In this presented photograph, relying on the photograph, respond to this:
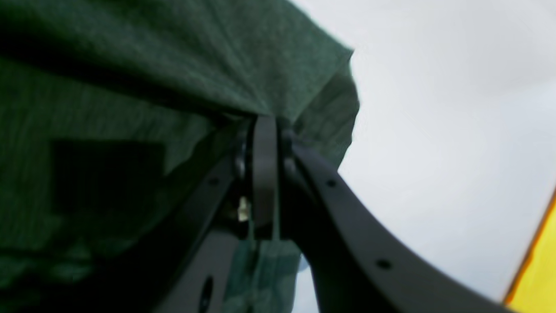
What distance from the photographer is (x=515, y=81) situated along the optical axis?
0.730 ft

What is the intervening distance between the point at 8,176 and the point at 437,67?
23.5 centimetres

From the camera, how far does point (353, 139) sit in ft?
0.568

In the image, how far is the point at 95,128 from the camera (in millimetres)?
116

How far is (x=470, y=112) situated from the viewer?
8.24 inches

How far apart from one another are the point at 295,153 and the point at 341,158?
0.265ft

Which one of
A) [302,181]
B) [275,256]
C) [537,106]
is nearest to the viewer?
[302,181]

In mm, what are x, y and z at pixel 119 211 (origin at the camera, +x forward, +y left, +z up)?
(126, 72, -25)

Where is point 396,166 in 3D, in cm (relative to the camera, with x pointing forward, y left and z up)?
(19.2, -8.0, -0.7)

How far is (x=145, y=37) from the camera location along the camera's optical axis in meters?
0.113

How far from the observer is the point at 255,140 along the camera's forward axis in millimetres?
100

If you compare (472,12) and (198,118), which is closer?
(198,118)

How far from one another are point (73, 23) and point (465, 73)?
22.7 centimetres

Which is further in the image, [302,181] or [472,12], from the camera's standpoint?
[472,12]

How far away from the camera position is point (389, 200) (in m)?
0.196

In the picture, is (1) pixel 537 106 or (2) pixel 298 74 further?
(1) pixel 537 106

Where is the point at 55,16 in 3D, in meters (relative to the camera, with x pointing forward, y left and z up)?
(0.097, 0.078, 0.049)

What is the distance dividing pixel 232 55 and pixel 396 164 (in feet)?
0.425

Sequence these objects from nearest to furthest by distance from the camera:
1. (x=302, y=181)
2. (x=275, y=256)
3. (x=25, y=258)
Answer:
1. (x=302, y=181)
2. (x=25, y=258)
3. (x=275, y=256)

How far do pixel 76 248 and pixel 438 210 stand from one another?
23.5cm

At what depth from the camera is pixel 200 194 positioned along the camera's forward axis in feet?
0.251

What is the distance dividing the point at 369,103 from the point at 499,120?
13.0cm

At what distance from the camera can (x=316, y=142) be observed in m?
0.153
